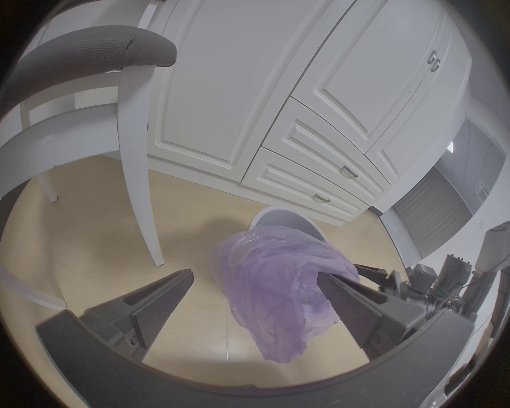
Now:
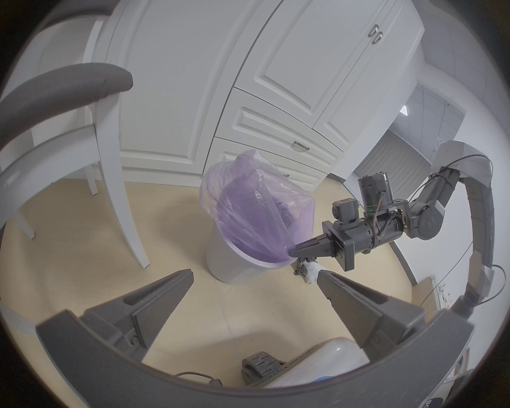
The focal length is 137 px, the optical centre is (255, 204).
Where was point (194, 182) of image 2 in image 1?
[230, 189]
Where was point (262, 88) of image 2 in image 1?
[320, 102]
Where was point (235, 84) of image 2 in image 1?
[292, 93]
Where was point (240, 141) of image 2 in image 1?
[287, 156]
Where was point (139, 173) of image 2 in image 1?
[177, 167]
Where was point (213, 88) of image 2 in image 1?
[269, 94]
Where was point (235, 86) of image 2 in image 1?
[292, 95]
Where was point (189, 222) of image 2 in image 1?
[216, 229]
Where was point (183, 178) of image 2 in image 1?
[220, 182]
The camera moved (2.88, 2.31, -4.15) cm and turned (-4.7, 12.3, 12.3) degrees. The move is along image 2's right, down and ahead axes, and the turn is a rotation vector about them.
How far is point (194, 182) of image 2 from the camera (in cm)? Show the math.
In image 1: (230, 189)
Lens distortion: small
Corrected for the turn = (230, 189) rotated by (4.7, -12.3, -12.3) degrees = (193, 186)
Disparity in y = 186 - 182 = 4 px, too small to triangulate
Depth ≈ 59.2 cm
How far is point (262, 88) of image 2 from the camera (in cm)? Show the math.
In image 1: (320, 102)
Lens distortion: too large to triangulate
Depth ≈ 37.3 cm
